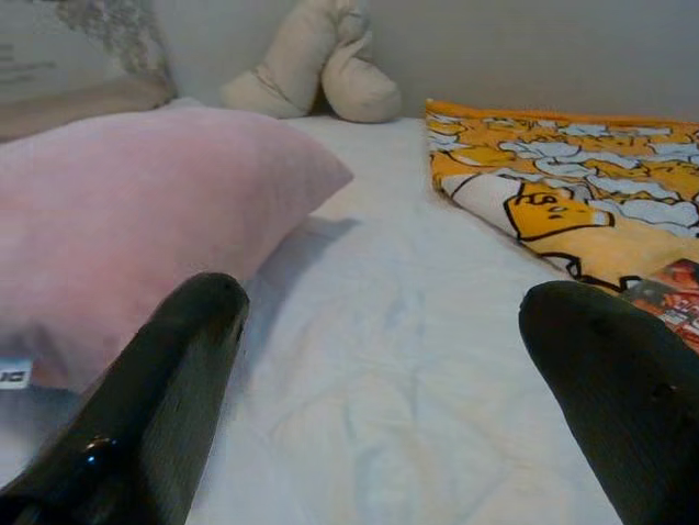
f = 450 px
Q: Where along the depth axis is the spot at (314, 423), counting from the camera?
A: About 30.0 cm.
Q: Which object has the greater depth, the spot at (201, 175) or the pillow at (117, 218)?
A: The spot at (201, 175).
Q: Distance to the spot at (365, 41) exceeds distance to the spot at (492, 214) by how much?
A: About 57.2 cm.
Q: What depth does the camera see the spot at (447, 468) at?
A: About 27.4 cm.
